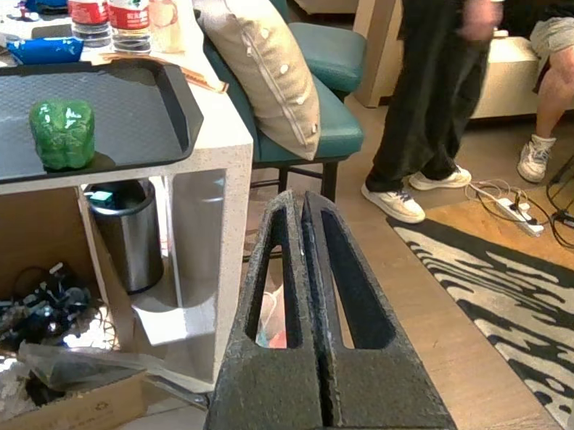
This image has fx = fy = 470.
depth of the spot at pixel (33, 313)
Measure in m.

approximately 1.18 m

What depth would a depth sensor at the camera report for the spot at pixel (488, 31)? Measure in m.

approximately 1.45 m

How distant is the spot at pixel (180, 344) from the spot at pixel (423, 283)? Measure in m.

approximately 0.86 m

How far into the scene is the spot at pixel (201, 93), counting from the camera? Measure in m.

approximately 0.73 m

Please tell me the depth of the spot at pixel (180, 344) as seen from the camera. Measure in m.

approximately 1.37 m

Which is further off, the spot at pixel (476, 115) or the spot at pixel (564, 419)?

the spot at pixel (476, 115)

